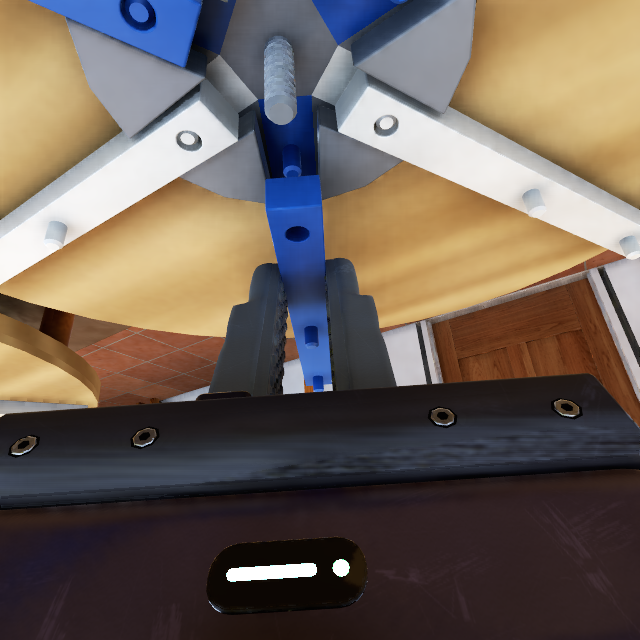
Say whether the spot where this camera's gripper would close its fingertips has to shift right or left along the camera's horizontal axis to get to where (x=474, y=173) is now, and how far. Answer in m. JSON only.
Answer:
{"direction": "right", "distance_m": 0.058}

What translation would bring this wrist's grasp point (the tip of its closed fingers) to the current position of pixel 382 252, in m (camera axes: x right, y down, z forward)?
(0.035, -0.018, 0.038)

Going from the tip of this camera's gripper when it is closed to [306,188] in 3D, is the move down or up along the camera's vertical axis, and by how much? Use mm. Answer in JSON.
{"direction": "up", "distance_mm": 24}

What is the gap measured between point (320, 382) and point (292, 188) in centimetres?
14.1

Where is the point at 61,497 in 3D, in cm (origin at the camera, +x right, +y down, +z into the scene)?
(-3.9, 2.7, 6.3)

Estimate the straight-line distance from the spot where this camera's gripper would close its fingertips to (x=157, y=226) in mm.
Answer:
67

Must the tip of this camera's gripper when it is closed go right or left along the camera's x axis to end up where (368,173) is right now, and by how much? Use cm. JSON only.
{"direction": "right", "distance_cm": 2.2}

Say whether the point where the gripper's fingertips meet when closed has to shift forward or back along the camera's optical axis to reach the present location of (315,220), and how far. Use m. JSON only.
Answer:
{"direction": "back", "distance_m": 0.040}

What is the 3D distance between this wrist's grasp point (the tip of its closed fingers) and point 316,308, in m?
0.01

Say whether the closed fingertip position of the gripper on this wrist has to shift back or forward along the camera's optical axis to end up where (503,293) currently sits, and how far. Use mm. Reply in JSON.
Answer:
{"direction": "forward", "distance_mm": 82}

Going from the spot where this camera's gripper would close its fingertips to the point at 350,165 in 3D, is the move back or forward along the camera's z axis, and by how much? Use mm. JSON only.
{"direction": "back", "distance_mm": 24}

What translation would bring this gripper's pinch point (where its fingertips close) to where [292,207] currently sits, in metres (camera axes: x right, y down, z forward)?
(-0.002, -0.017, -0.045)

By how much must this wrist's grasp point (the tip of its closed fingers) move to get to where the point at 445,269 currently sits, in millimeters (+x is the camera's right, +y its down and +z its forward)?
(71, -12, 55)

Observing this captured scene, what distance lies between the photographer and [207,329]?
262 millimetres

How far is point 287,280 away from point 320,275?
0.039 feet

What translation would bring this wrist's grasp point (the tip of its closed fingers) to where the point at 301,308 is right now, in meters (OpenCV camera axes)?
(-0.002, 0.009, 0.007)

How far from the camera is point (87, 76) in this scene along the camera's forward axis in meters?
0.11

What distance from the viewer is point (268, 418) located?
73 millimetres

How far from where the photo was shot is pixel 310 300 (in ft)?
0.54

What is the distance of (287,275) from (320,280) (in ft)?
0.04
